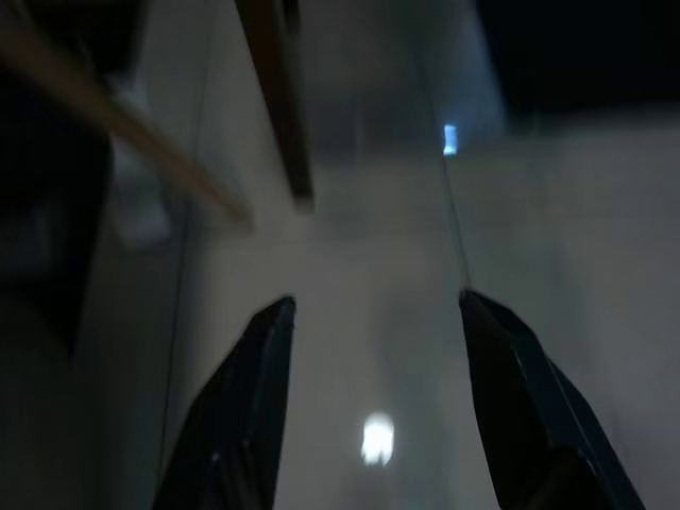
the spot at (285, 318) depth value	101 millimeters
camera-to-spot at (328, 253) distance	829 millimeters
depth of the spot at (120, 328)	809 millimeters
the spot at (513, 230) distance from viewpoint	830 millimeters
